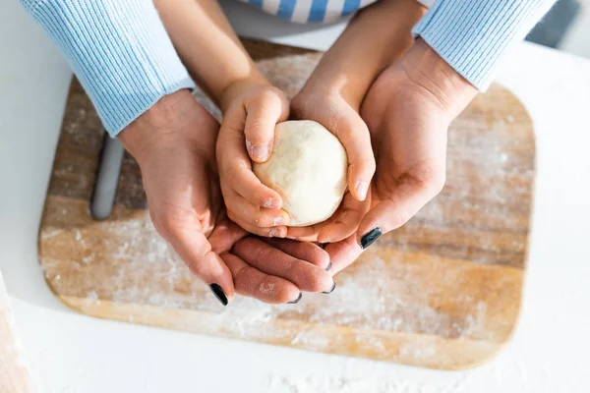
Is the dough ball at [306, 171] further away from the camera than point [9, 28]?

No

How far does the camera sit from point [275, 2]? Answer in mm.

Roughly 778 mm from the viewpoint.

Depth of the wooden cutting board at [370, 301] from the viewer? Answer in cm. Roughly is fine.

77 cm, roughly.

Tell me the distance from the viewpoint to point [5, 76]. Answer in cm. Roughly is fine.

That's 81 cm.

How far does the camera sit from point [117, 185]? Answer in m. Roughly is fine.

Approximately 0.78 m.

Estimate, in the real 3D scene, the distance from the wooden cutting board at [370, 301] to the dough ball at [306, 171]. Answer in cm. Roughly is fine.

It comes to 17 cm.

